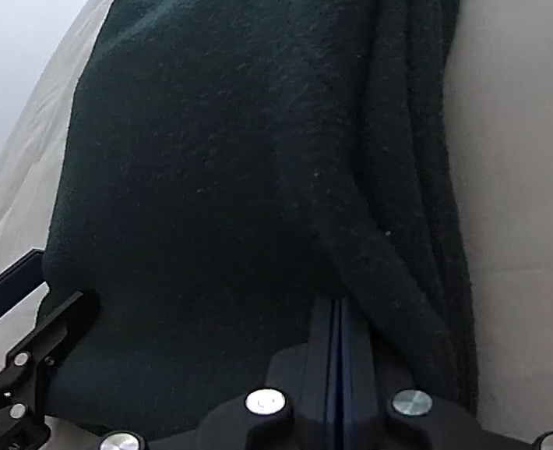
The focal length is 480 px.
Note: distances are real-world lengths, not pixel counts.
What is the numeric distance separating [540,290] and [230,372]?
94 mm

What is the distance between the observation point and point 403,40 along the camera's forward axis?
143 mm

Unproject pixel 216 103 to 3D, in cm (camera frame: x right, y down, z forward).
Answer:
(-2.2, -4.3, 16.7)

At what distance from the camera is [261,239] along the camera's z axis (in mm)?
147

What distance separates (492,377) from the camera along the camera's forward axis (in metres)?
0.105

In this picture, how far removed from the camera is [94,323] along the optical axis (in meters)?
0.209

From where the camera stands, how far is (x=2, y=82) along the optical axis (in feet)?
4.693

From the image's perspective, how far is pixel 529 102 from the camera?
127 millimetres

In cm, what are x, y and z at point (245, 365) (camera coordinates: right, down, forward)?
(-1.0, 4.3, 14.3)

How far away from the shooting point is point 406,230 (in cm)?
11.6

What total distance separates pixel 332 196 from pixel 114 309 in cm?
12.5

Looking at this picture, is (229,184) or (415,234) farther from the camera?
(229,184)

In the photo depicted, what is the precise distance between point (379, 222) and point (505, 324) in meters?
0.042

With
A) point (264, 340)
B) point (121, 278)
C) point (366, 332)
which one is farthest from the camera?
point (121, 278)

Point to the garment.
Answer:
(221, 144)

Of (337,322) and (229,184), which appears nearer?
(337,322)

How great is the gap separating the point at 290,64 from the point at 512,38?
0.256 feet

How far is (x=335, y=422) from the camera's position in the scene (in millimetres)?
81
